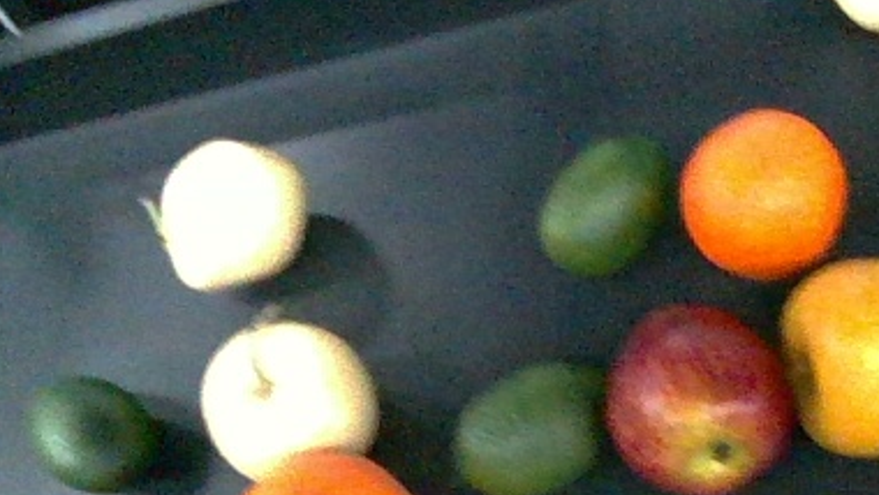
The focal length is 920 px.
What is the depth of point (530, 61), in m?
0.57
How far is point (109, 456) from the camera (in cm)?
48.0
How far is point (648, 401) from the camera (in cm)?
37.0
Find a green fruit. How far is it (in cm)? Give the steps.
Position in the image: (604, 209)
Endpoints: (568, 269), (644, 136)
Apparent size = sqrt((644 - 568)^2 + (269 - 136)^2) = 153 px
True size ≈ 7.8 cm
Distance from the camera = focal length * true size / apparent size = 920 * 7.8 / 153 = 46.9 cm
